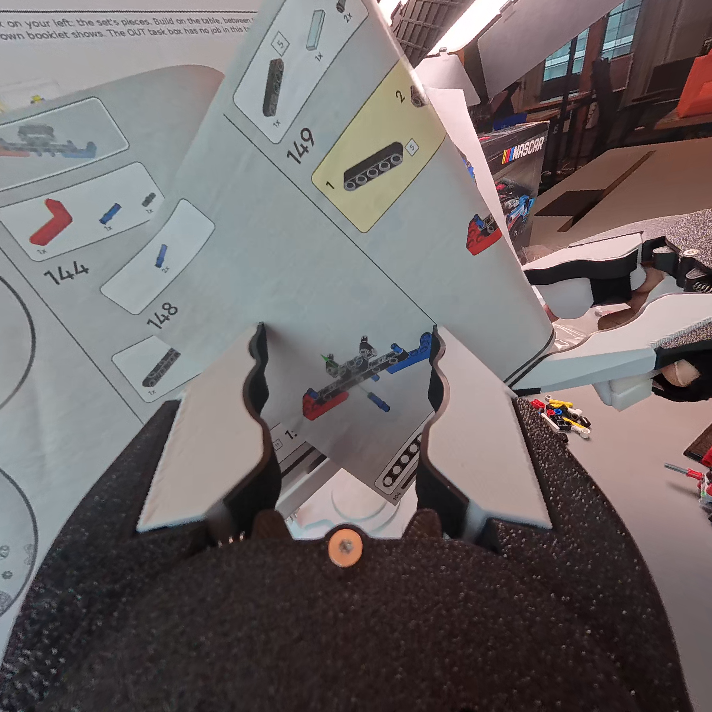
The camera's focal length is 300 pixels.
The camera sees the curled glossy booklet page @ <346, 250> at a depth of 13.6 cm.
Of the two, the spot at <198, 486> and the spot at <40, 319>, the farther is the spot at <40, 319>.
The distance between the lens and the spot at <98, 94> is 11.8 cm.
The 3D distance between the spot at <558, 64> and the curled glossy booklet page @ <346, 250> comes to 597.4 cm.
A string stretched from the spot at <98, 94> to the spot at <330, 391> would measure 15.4 cm.
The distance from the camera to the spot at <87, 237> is 11.6 cm.
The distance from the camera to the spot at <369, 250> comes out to 13.6 cm.
